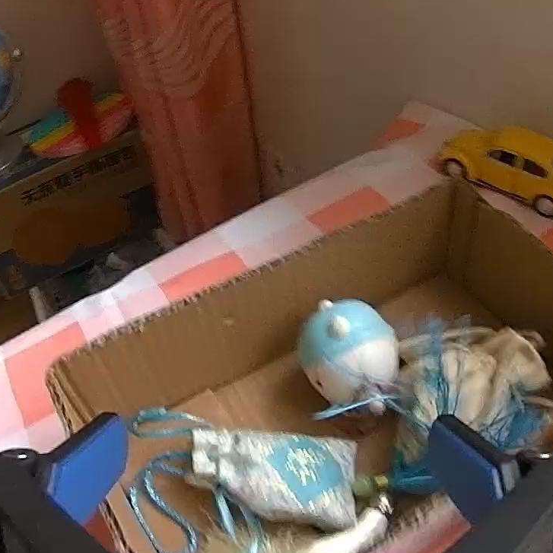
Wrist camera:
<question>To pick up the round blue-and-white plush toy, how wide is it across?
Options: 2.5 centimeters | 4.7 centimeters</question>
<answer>4.7 centimeters</answer>
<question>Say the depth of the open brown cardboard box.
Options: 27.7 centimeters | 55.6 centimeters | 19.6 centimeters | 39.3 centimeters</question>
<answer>27.7 centimeters</answer>
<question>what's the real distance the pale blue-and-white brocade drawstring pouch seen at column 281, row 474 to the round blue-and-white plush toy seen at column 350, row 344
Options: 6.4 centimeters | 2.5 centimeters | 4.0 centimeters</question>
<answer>6.4 centimeters</answer>
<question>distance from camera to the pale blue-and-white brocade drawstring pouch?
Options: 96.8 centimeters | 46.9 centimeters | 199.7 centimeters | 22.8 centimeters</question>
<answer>22.8 centimeters</answer>
